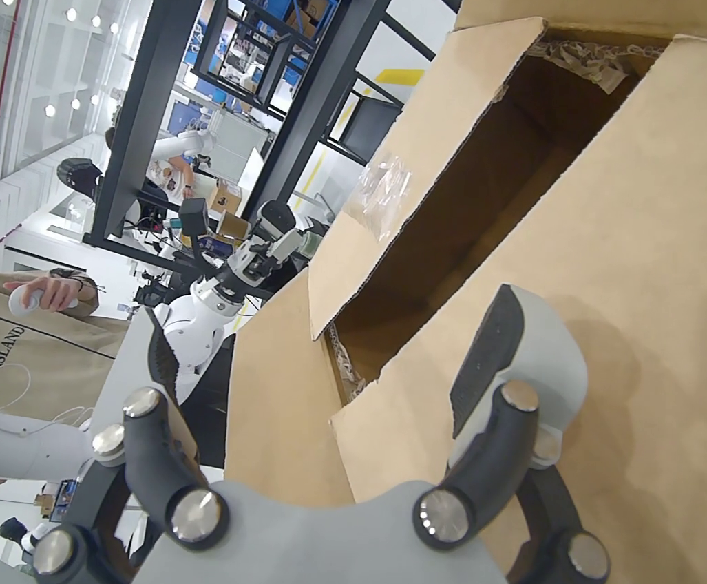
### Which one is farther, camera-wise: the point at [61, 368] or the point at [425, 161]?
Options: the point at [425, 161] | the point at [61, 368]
the point at [61, 368]

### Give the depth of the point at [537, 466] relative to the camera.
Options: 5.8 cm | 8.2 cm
8.2 cm

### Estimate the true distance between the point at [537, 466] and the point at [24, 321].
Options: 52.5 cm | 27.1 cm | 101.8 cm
101.8 cm

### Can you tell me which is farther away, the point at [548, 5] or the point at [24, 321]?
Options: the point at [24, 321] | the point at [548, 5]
the point at [24, 321]

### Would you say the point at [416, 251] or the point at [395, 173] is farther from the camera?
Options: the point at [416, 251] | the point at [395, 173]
the point at [416, 251]

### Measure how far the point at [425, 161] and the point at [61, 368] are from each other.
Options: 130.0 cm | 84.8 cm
84.8 cm

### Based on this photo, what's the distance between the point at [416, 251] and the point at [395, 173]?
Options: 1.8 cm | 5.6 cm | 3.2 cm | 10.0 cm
10.0 cm

